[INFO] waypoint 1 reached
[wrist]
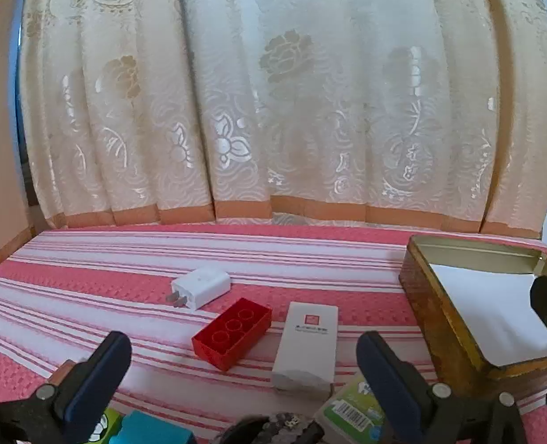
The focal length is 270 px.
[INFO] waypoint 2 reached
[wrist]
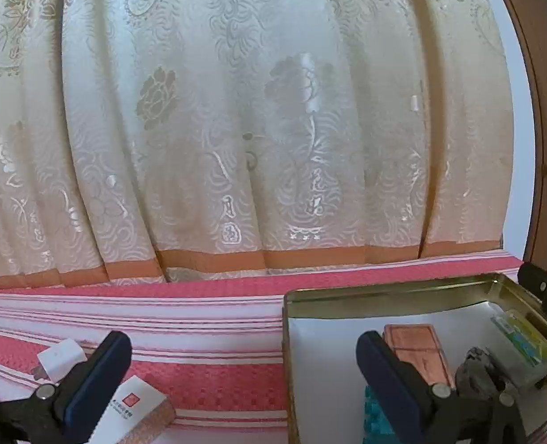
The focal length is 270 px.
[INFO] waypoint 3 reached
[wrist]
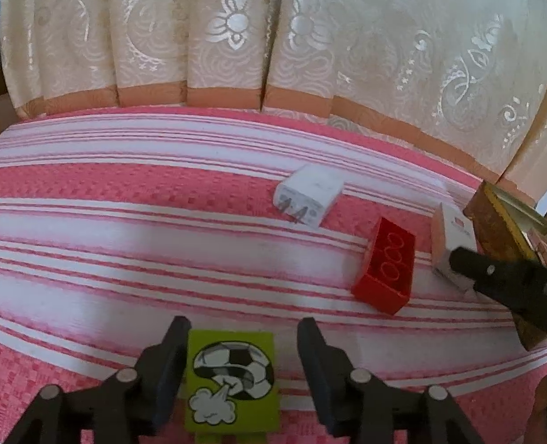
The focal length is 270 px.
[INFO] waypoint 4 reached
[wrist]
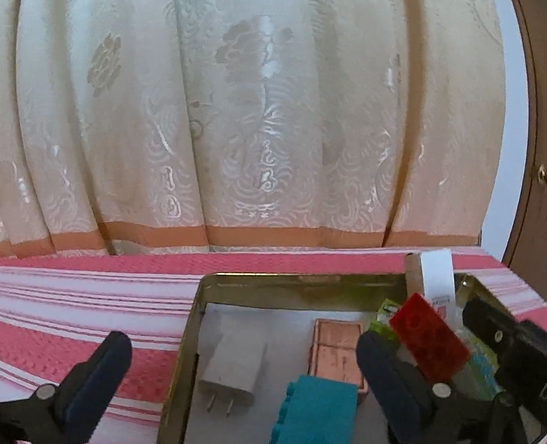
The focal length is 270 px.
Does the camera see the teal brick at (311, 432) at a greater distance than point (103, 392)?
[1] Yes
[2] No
1
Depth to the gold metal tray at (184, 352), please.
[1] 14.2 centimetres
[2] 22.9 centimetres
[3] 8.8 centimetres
1
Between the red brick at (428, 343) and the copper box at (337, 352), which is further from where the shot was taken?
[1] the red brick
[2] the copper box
2
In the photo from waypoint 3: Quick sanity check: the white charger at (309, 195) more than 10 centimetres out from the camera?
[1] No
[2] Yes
2
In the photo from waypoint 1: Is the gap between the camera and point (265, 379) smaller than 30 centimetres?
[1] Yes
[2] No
1
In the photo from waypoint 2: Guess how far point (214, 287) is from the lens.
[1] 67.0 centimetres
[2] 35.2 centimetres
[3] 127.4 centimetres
2
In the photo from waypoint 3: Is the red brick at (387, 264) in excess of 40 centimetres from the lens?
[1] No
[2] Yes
1
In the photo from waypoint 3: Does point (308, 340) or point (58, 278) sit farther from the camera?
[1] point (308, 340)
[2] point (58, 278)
2
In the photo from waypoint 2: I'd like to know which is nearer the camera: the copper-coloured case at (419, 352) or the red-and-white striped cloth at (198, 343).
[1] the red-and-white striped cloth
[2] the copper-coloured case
2
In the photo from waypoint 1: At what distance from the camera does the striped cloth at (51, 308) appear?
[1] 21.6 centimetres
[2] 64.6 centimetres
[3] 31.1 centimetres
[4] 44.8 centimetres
1
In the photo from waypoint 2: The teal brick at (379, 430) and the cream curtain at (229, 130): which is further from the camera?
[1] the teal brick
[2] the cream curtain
2
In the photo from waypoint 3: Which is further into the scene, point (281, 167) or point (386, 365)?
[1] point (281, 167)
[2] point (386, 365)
1
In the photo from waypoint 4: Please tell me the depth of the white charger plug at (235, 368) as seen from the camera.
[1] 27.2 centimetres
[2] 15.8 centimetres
2
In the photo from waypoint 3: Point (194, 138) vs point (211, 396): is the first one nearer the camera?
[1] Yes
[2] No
2
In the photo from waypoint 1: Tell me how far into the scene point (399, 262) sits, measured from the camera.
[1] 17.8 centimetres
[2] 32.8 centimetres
2
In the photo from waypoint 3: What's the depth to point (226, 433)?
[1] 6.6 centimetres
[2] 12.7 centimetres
1
